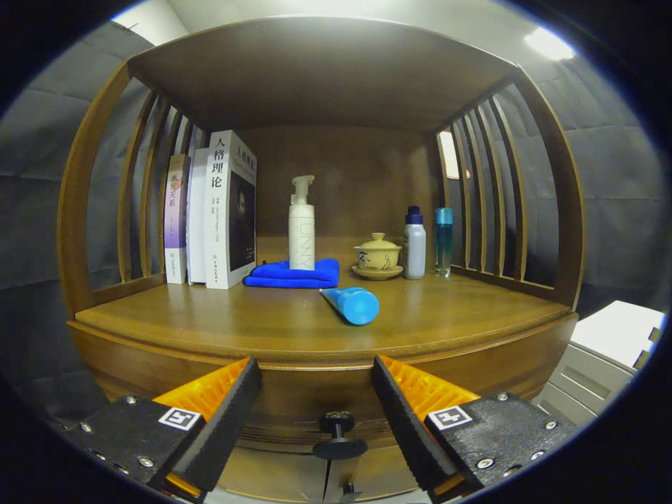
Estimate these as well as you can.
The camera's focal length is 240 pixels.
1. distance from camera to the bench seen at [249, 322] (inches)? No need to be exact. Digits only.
8
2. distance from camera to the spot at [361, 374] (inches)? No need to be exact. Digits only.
6
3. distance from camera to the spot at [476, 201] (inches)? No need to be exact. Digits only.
15
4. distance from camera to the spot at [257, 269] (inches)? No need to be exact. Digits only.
14
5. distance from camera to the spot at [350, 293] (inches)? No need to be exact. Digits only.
8
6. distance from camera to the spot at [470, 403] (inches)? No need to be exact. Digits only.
3
